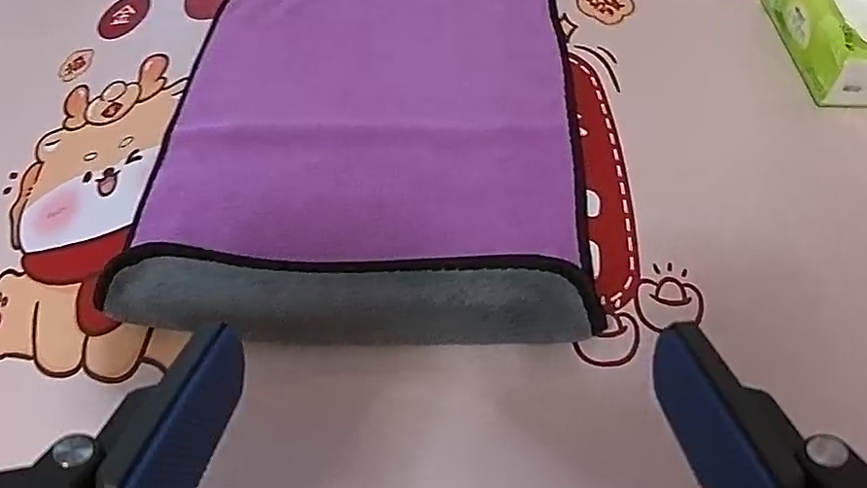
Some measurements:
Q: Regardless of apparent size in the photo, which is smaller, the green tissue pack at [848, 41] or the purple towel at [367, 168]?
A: the green tissue pack
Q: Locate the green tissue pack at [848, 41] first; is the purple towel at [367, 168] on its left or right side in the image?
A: left
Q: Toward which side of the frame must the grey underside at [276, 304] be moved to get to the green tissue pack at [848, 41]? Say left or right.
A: right
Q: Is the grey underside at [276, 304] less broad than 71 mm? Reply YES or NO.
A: YES
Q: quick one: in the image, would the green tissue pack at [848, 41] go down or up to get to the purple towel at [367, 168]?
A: down
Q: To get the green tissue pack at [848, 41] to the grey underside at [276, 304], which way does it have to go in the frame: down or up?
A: down
